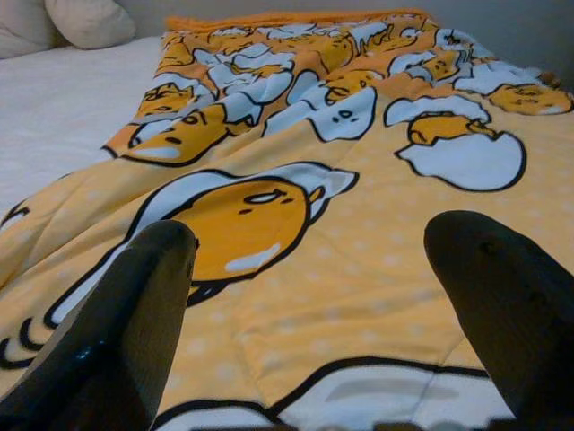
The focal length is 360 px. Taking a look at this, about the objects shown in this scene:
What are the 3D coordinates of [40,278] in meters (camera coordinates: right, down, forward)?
(-0.184, 0.049, 0.270)

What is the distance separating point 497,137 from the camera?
40.9cm

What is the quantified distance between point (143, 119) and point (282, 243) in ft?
1.084

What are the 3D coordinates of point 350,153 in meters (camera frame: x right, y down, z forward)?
(0.071, -0.066, 0.410)

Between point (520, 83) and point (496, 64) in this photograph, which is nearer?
point (520, 83)

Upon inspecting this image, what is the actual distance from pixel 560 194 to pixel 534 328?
0.326 m

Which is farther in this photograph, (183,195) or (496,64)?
(496,64)

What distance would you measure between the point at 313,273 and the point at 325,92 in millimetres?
399

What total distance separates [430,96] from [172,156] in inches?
14.65

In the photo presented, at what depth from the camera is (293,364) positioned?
227 mm

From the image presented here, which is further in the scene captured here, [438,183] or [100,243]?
[438,183]

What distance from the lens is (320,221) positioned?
0.321m

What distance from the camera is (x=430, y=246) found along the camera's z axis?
101 millimetres

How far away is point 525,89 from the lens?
52.0cm

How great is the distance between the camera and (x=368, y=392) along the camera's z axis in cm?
21.0

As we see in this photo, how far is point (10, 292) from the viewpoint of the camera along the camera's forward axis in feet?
0.867

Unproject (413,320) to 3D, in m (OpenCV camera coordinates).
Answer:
(0.084, 0.071, 0.240)

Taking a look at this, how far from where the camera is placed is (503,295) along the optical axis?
0.074 meters

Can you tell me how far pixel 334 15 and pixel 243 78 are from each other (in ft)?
1.809

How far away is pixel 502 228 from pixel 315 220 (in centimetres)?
24.1

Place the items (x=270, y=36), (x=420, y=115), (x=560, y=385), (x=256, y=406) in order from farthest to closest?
(x=270, y=36), (x=420, y=115), (x=256, y=406), (x=560, y=385)

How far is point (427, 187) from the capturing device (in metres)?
0.350

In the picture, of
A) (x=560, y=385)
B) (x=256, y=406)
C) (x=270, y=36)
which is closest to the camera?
(x=560, y=385)
